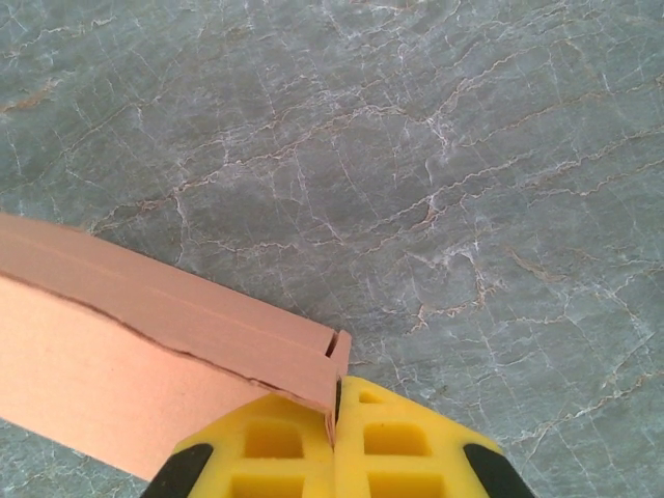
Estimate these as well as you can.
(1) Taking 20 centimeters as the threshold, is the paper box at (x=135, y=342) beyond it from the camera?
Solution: nope
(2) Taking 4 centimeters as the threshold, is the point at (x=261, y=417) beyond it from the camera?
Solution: yep
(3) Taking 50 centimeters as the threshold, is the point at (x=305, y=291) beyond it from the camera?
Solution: nope
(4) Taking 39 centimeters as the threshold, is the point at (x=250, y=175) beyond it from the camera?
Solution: nope
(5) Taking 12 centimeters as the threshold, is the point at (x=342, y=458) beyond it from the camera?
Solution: nope
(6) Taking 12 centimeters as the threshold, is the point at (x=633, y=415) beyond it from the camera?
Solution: yep
